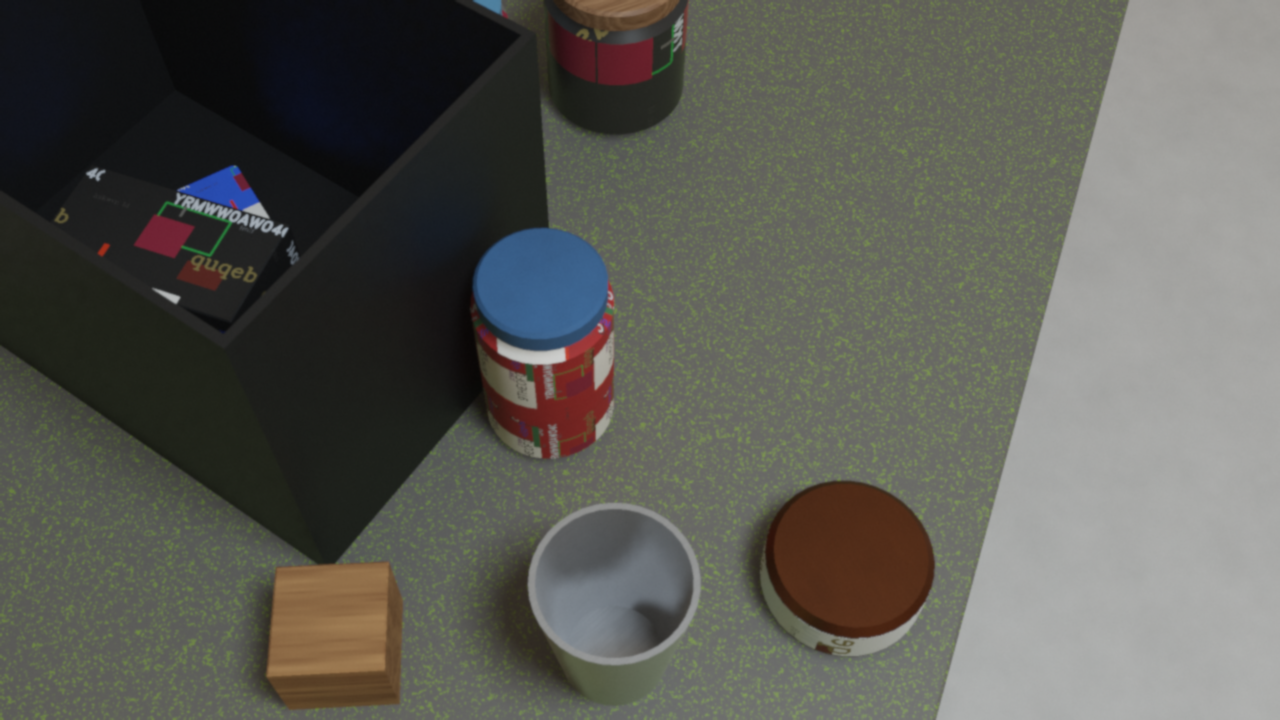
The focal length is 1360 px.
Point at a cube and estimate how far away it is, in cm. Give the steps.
Location: (336, 635)
Edges: (330, 564), (337, 707)
Size in the image = sqrt((337 - 330)^2 + (707 - 564)^2) = 143 px
True size: about 7.1 cm
Depth = focal length * true size / size in the image = 1360 * 7.1 / 143 = 67.5 cm
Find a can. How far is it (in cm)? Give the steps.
Location: (846, 568)
Edges: (806, 645), (884, 490)
Size in the image = sqrt((884 - 806)^2 + (645 - 490)^2) = 174 px
True size: about 8.8 cm
Depth = focal length * true size / size in the image = 1360 * 8.8 / 174 = 68.8 cm
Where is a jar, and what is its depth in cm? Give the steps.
Location: (545, 341)
Edges: (476, 343), (613, 343)
Size in the image = 613 - 476 = 137 px
True size: about 6.7 cm
Depth = focal length * true size / size in the image = 1360 * 6.7 / 137 = 66.5 cm
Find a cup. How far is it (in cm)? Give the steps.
Location: (614, 598)
Edges: (577, 511), (661, 675)
Size in the image = sqrt((661 - 577)^2 + (675 - 511)^2) = 184 px
True size: about 8.5 cm
Depth = focal length * true size / size in the image = 1360 * 8.5 / 184 = 62.8 cm
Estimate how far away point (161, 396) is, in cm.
63.2
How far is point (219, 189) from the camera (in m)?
0.826
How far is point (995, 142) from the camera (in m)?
0.860
